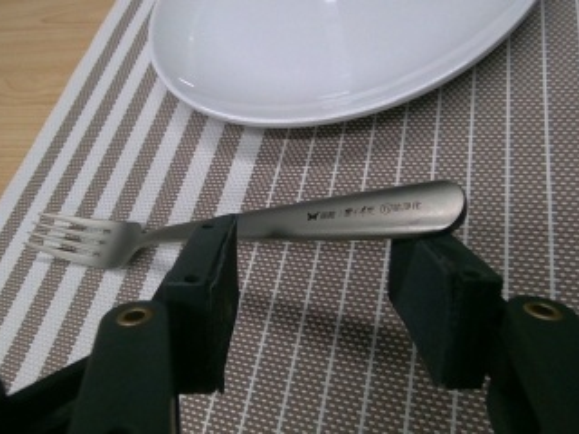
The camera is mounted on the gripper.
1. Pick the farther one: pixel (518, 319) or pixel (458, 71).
pixel (458, 71)
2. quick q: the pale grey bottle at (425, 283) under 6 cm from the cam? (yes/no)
I don't see a pale grey bottle.
